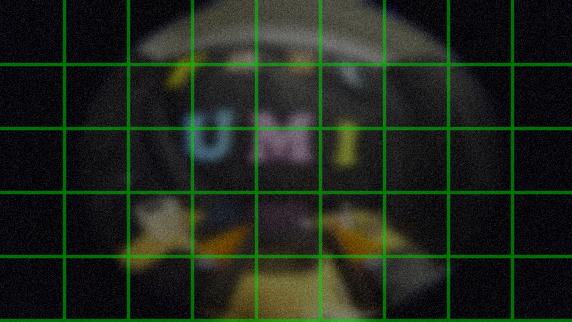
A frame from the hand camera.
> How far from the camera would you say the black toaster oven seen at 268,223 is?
approx. 13.1 inches
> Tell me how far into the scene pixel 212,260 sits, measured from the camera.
approx. 2.5 inches
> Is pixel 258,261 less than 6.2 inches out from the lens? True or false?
false
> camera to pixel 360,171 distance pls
approx. 36.1 inches
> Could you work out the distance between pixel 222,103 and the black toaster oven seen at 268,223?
approx. 30.5 inches
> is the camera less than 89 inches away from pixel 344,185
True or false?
true
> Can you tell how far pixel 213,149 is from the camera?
approx. 28.7 inches
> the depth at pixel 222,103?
approx. 27.9 inches
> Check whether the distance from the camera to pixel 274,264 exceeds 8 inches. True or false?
true
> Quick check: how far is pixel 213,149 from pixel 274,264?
approx. 27.8 inches
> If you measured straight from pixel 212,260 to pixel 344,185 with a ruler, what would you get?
approx. 36.7 inches
